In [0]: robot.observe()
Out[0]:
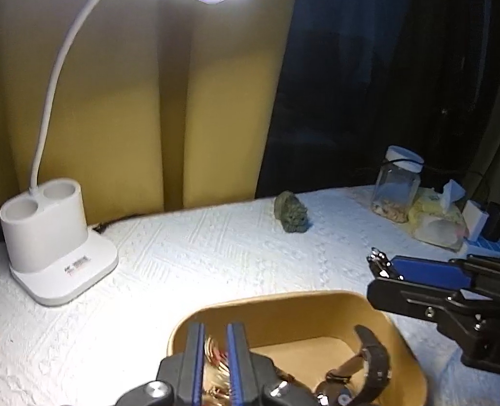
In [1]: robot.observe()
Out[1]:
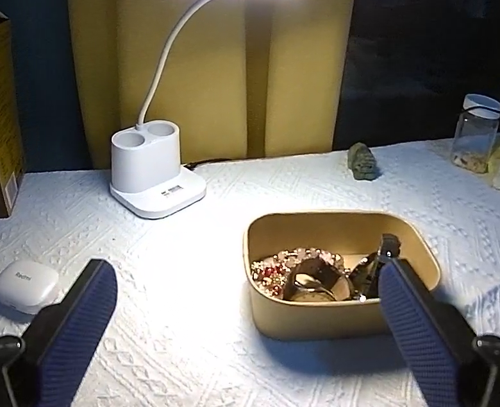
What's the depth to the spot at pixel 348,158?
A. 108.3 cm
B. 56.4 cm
B
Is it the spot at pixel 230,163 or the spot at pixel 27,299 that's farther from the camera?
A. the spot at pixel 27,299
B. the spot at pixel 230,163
B
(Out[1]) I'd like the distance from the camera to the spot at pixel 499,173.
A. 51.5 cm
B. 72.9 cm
A
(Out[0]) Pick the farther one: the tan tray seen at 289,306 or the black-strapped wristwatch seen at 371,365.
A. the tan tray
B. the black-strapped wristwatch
A
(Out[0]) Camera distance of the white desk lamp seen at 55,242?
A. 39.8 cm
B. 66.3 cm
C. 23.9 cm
C
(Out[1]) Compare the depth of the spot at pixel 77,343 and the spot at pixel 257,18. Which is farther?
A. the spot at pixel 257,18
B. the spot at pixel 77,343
A
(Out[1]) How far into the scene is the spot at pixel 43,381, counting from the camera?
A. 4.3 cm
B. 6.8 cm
B
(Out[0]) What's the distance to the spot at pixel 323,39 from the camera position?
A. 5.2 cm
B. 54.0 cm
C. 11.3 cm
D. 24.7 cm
B
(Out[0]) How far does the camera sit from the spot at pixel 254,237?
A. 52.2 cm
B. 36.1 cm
B
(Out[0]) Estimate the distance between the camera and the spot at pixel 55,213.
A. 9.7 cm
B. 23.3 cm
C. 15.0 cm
B
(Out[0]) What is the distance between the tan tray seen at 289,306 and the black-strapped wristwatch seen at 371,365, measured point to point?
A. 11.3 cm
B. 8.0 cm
B
